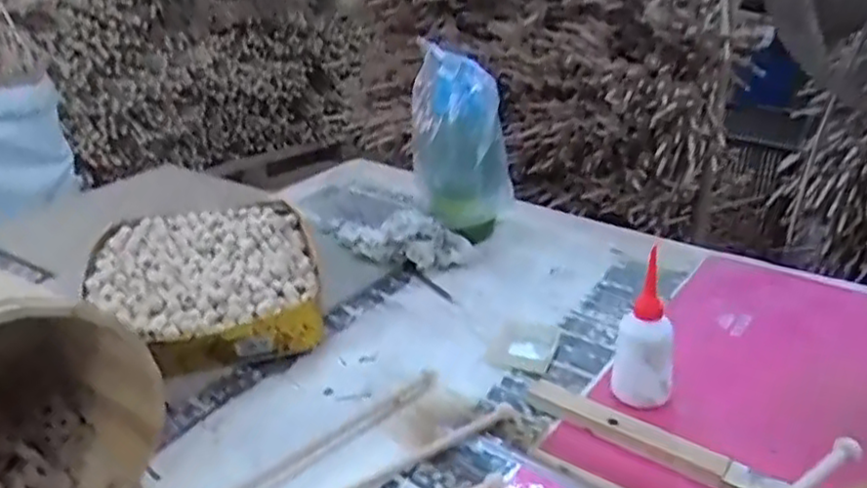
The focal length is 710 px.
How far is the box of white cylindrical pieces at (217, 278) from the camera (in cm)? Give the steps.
Edge pixels: (80, 295), (315, 252)
True size ≈ 32.5 cm
Apparent size = √((315 − 80)² + (295 − 252)²) = 239 px
Depth = focal length × true size / apparent size = 710 × 32.5 / 239 = 96.5 cm
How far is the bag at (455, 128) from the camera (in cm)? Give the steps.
Edge pixels: (443, 48), (472, 242)
True size ≈ 30.2 cm
Apparent size = √((472 − 443)² + (242 − 48)²) = 196 px
Depth = focal length × true size / apparent size = 710 × 30.2 / 196 = 109.4 cm
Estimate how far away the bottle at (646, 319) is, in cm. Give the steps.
Edge pixels: (656, 244), (636, 408)
True size ≈ 17.2 cm
Apparent size = √((656 − 636)² + (408 − 244)²) = 165 px
Depth = focal length × true size / apparent size = 710 × 17.2 / 165 = 74.0 cm
